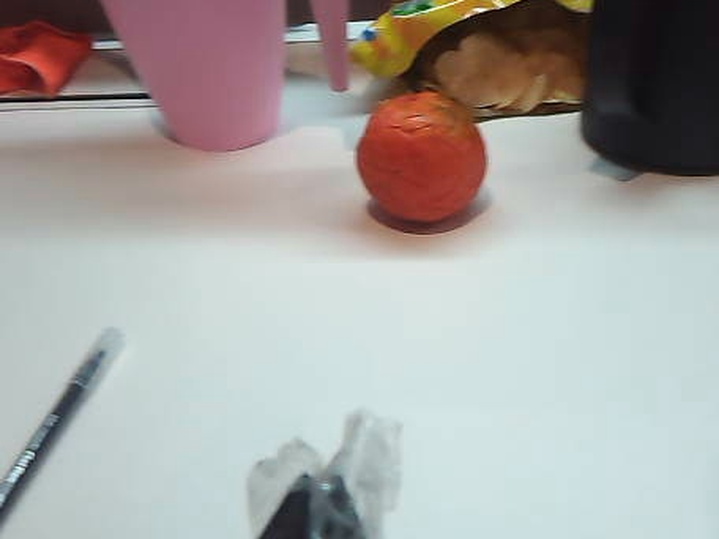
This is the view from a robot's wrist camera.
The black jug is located 14.4 inches from the end effector's fingertips.
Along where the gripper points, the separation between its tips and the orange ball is 10.7 inches.
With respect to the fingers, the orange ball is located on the right.
